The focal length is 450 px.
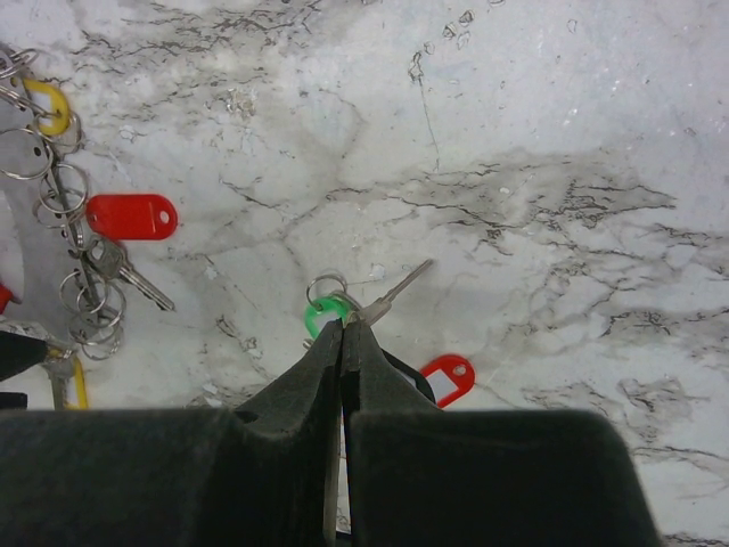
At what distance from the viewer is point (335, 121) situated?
0.18 meters

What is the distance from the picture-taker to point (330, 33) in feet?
0.56

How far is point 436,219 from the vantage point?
0.615 ft

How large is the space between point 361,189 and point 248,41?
2.91 inches

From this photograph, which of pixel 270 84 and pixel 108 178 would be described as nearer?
pixel 270 84

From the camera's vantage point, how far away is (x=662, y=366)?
0.621 ft

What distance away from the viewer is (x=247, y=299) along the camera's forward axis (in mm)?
218

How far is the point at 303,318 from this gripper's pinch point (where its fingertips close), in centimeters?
7.1

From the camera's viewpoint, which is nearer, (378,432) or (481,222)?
(378,432)

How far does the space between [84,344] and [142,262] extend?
0.07 meters

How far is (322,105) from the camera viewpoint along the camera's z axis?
0.18 metres

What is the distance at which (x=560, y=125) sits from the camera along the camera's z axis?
0.17m

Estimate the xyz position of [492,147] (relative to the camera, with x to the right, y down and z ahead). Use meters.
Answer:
(0.049, -0.050, 0.174)

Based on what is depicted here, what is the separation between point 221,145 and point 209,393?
132mm

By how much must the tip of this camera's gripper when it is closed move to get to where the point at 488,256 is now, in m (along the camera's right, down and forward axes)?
(0.058, -0.026, 0.039)

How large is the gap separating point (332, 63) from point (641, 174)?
4.95 inches

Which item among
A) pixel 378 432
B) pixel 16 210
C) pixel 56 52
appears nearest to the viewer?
pixel 378 432

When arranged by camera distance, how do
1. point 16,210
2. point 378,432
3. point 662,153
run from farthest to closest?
point 16,210
point 662,153
point 378,432

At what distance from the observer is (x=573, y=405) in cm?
20.3

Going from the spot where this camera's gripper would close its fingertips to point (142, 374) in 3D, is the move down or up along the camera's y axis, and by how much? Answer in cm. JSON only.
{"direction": "down", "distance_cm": 3.7}

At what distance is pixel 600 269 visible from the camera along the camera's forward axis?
181mm

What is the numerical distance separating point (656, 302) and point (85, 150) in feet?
0.86

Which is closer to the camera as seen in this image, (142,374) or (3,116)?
(3,116)

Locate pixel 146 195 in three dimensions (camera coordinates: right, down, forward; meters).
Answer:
(-0.103, -0.038, 0.209)

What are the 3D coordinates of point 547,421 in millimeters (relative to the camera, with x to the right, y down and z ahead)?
(14, 11, 34)

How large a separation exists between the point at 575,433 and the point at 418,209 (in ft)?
0.52

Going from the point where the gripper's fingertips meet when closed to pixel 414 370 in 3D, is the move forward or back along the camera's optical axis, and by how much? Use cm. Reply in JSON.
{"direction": "forward", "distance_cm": 6.1}
